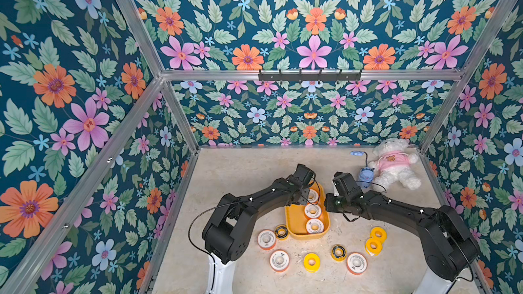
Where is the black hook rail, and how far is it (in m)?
(279, 77), 0.937 m
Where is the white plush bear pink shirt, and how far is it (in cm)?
(392, 162), 105.9 cm
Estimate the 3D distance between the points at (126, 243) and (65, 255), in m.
0.214
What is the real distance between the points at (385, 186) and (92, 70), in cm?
105.2
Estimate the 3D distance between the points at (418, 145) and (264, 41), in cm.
90.5
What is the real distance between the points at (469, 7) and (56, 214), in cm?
130.0
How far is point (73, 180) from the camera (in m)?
0.613
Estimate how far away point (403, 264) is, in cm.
86.3
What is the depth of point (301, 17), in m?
0.802
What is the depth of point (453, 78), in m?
0.954
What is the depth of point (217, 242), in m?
0.527
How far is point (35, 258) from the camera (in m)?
0.488
